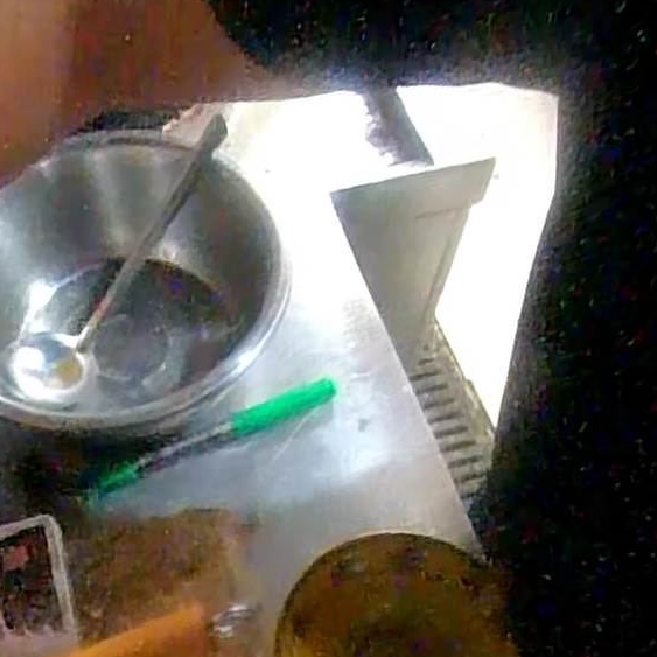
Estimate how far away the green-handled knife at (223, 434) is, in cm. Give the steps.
Opposite edges: (84, 493), (336, 385)
Physical size across the view ≈ 26.1 cm
Size in pixels = √((336 - 84)² + (493 - 385)²) = 274 px
Focal length ≈ 810 px
Distance from the camera = focal length × physical size / size in pixels = 810 × 26.1 / 274 = 77.2 cm
